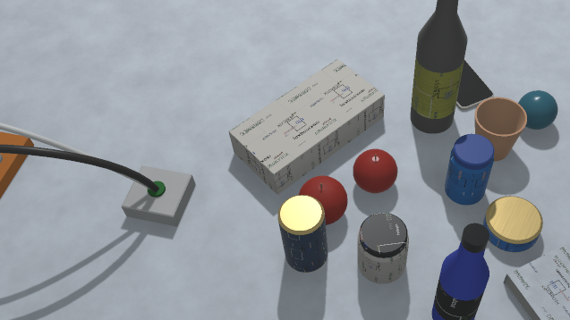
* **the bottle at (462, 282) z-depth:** 0.78 m
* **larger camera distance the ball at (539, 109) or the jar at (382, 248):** the ball
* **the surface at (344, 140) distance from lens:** 1.10 m
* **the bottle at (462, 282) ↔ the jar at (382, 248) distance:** 0.14 m
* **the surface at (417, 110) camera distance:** 1.09 m
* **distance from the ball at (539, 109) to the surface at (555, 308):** 0.34 m
